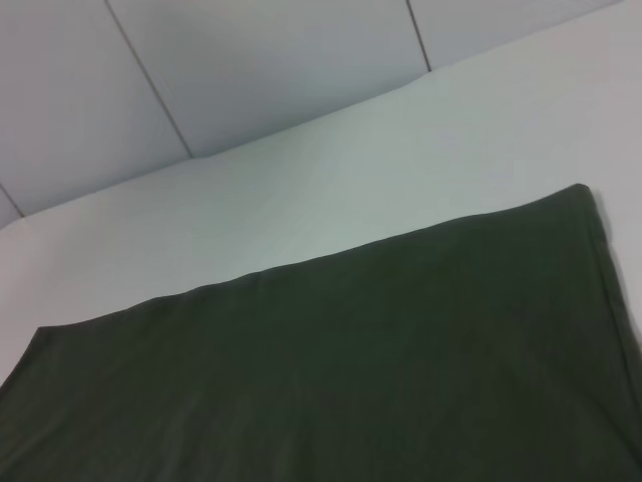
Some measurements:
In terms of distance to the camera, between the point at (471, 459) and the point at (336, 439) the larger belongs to the point at (336, 439).
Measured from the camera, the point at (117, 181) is 1023 mm away.
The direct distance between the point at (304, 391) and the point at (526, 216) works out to 208 mm.
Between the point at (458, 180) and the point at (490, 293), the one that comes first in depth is the point at (490, 293).
